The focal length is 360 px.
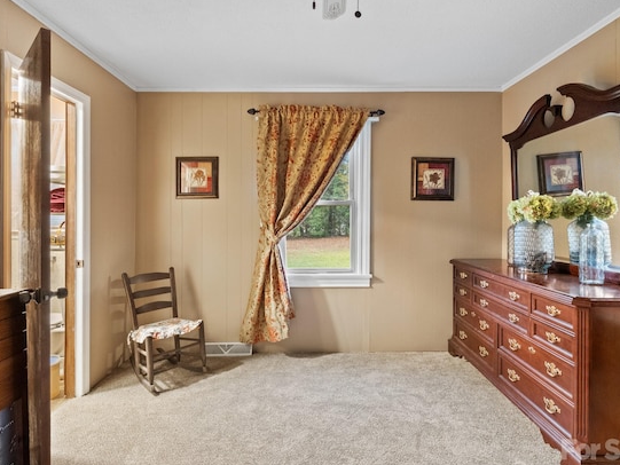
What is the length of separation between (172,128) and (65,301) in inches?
67.4

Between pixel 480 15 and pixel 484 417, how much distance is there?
2.50 meters

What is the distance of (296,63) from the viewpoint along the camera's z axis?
285 cm

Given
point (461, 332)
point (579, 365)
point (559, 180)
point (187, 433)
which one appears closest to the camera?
point (579, 365)

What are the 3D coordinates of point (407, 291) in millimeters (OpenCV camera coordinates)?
(922, 557, 3410)

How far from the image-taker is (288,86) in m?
3.30

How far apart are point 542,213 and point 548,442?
135 centimetres

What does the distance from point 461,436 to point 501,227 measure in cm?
200

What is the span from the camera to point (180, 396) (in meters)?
2.60

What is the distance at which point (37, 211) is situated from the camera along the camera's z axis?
158cm

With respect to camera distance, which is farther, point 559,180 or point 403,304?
point 403,304

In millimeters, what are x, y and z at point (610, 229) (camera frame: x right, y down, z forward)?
(1801, -18, 2151)

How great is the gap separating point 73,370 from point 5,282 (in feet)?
3.39

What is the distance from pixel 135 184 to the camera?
3373 mm

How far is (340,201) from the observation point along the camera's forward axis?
3.45 m

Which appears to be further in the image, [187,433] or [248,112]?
[248,112]

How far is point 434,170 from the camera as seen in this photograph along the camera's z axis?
3.36m

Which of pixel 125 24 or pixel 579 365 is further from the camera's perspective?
pixel 125 24

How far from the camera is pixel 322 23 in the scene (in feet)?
7.40

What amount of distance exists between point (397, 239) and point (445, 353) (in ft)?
3.76

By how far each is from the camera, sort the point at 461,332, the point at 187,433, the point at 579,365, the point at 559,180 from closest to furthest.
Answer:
the point at 579,365
the point at 187,433
the point at 559,180
the point at 461,332

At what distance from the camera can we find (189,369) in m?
3.05

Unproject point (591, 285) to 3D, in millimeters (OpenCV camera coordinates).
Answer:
(1606, 303, 2044)
